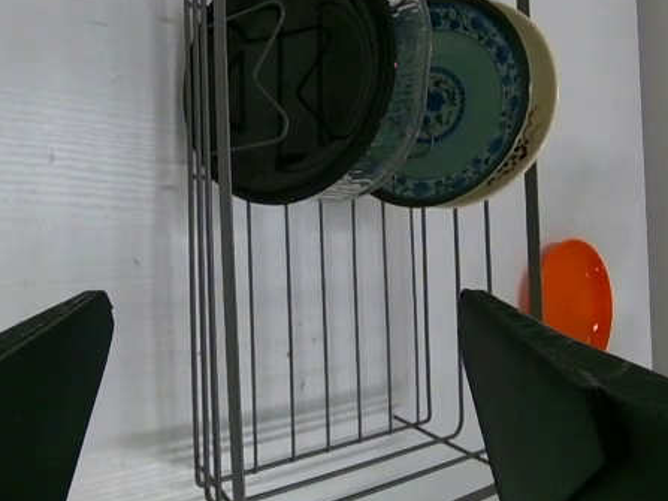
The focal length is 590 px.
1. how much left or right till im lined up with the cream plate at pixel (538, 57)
16.1 centimeters to the right
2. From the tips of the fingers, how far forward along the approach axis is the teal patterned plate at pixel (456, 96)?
25.0 centimeters
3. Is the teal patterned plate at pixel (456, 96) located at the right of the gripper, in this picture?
yes
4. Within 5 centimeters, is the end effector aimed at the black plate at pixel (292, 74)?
no
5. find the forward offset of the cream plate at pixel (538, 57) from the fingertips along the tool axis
24.9 centimeters
